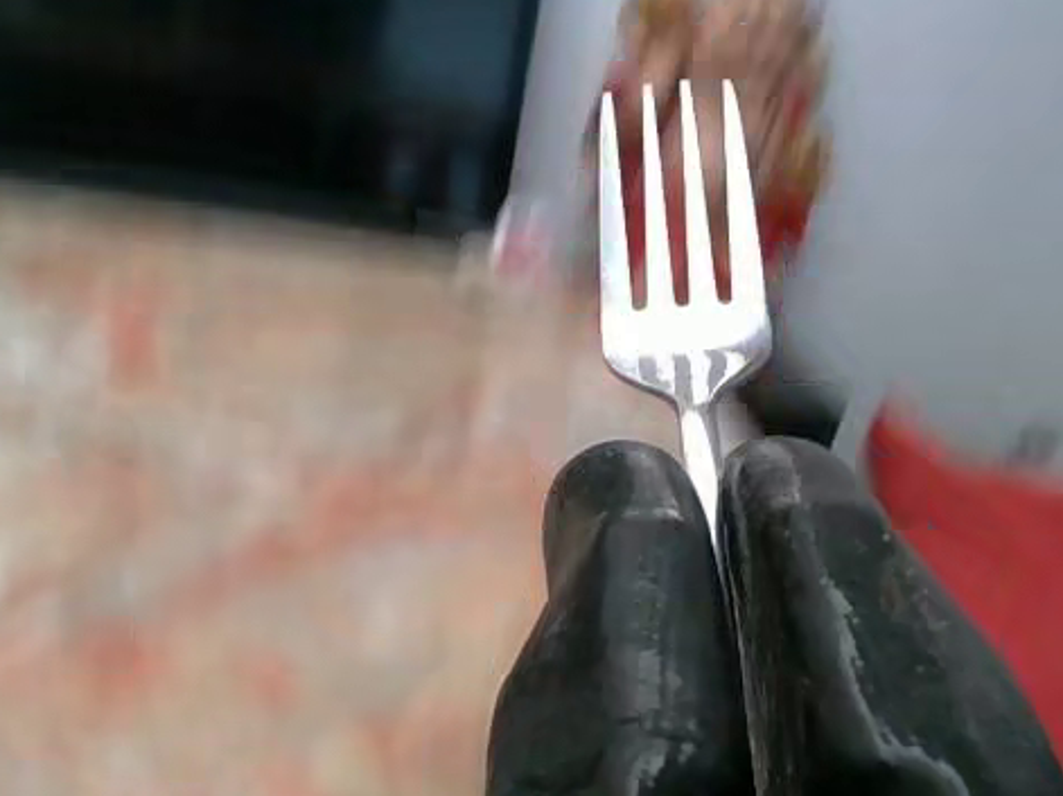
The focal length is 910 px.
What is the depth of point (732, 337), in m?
0.120
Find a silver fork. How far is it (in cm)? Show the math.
Position in the image: (684, 352)
Edges: (600, 324), (767, 307)
Size in the image = √((767 - 600)² + (324 - 307)²) = 168 px
True size ≈ 2.2 cm
Depth = focal length · true size / size in the image = 910 · 2.2 / 168 = 11.9 cm
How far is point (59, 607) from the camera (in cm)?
33.0
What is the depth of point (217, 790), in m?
0.274
